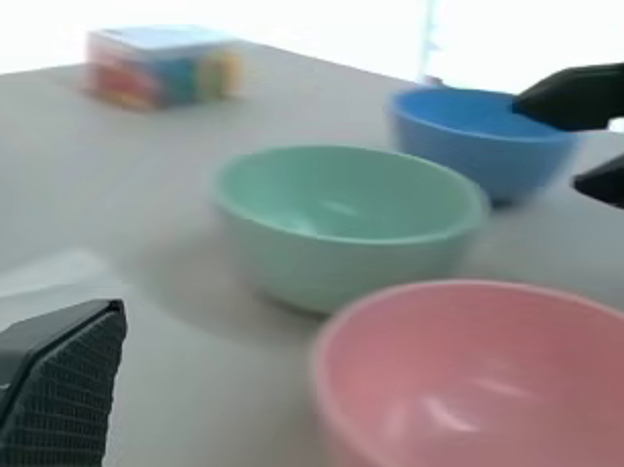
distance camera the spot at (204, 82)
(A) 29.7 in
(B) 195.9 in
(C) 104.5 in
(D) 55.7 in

A

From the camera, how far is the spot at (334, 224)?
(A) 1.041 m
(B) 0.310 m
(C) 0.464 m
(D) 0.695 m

C

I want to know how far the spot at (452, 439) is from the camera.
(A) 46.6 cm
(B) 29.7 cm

B

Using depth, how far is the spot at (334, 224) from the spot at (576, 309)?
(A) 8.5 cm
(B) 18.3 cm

B

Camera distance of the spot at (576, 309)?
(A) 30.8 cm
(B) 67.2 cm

A

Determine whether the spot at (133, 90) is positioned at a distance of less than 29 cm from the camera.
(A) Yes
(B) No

B

